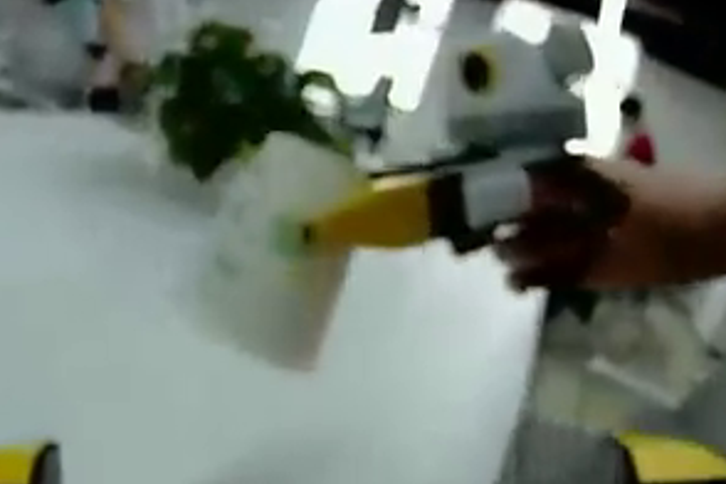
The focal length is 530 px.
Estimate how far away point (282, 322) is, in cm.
19.9
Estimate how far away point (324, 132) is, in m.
0.84
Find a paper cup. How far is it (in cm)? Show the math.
Location: (267, 292)
Edge pixels: (249, 350), (311, 144)
Size in pixels = sqrt((311 - 249)**2 + (350 - 144)**2) = 215 px
Real size ~ 8.4 cm
Distance = focal length * real size / size in pixels = 530 * 8.4 / 215 = 20.7 cm
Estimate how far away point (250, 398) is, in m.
0.44
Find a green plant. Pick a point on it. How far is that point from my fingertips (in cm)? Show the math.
Where the fingertips would meet: at (310, 426), depth ~ 12.4 cm
Green plant: at (228, 95), depth ~ 75.3 cm
Ahead = object depth - fingertip depth = 75.3 - 12.4 = 62.9 cm
Right of the fingertips ~ -13.4 cm
Down from the fingertips ~ -23.9 cm
Straight-line distance = sqrt(ahead**2 + right**2 + down**2) = sqrt(62.9**2 + (-13.4)**2 + (-23.9)**2) = 68.6 cm
